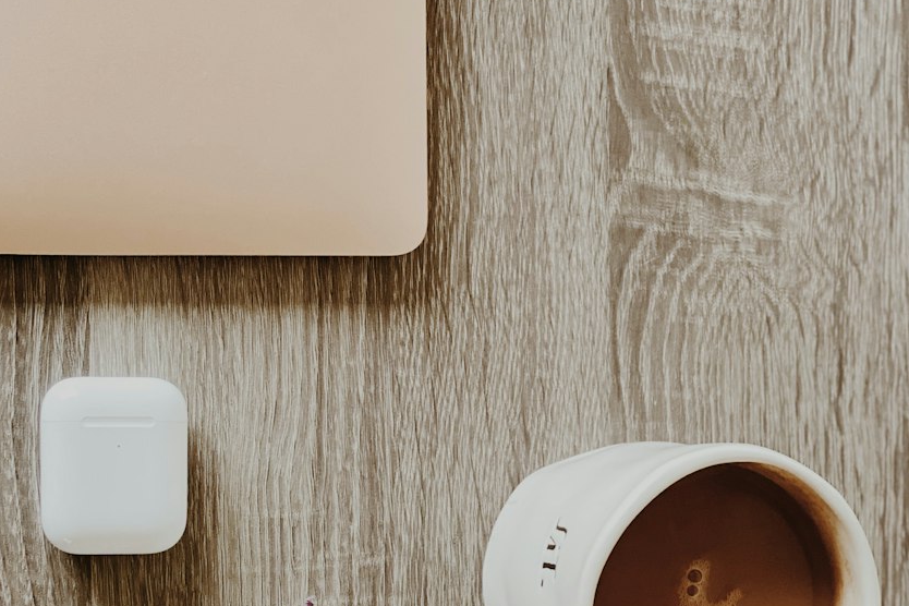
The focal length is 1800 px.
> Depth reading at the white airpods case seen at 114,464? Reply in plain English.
Roughly 53.3 cm.
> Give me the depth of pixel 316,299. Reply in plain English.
56.7 cm or so.
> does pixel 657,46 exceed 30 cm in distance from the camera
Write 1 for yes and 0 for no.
1
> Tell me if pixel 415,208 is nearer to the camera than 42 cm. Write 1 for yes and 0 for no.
0
